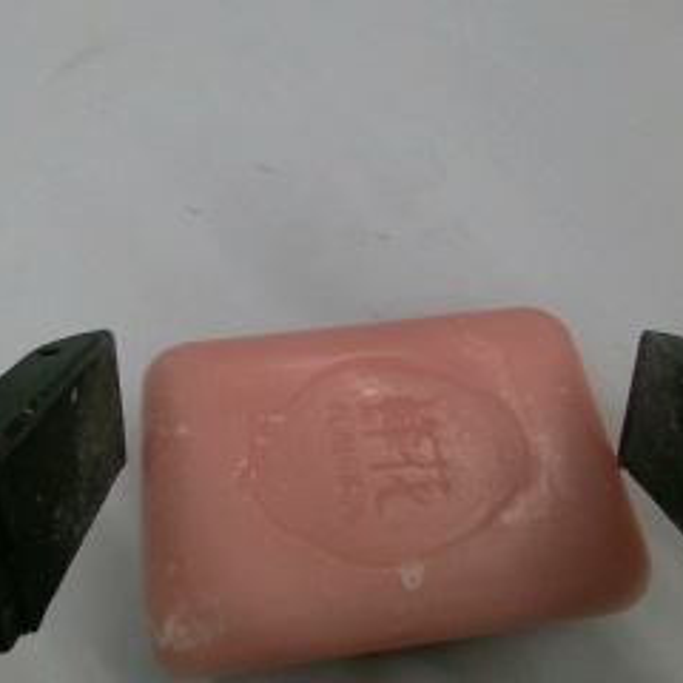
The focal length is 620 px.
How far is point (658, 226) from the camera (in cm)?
15.9
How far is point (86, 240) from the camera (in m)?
0.155
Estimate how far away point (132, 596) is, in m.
0.117
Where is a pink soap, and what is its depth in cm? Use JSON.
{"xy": [385, 496], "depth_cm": 9.6}
